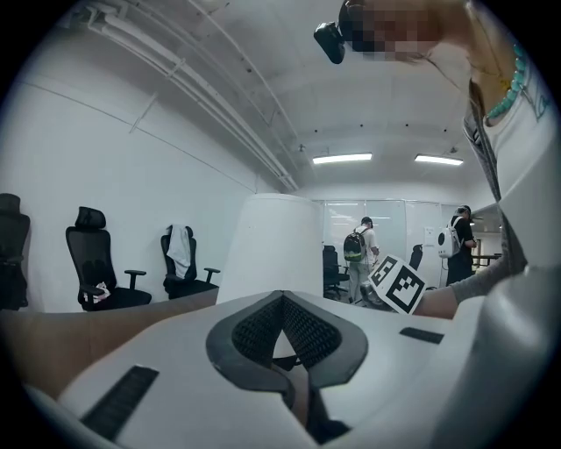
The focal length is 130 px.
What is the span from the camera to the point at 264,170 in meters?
3.333

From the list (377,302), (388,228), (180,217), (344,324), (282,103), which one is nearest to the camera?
(344,324)

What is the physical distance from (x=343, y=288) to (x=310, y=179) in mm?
3235

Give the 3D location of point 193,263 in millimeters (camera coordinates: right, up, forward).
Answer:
(-1153, -495, 1524)

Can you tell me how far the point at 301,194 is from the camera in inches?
158.67

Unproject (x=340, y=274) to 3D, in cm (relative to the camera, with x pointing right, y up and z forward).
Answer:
(134.4, -108.7, 274.3)

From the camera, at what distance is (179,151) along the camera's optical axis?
1.378 meters

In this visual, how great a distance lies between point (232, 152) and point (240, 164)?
0.967ft

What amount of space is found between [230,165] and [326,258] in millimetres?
2929

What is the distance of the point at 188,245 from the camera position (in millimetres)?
1501

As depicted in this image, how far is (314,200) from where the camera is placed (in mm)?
3840

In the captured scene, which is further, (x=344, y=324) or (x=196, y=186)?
(x=196, y=186)

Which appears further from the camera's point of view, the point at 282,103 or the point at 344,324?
the point at 282,103

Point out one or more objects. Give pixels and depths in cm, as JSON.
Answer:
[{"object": "shade", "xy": [273, 250], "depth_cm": 13.1}]

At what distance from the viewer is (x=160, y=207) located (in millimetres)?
1241

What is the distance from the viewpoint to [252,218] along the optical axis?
5.67 inches

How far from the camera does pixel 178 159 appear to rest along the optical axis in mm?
1385

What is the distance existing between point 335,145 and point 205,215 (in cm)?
329.9
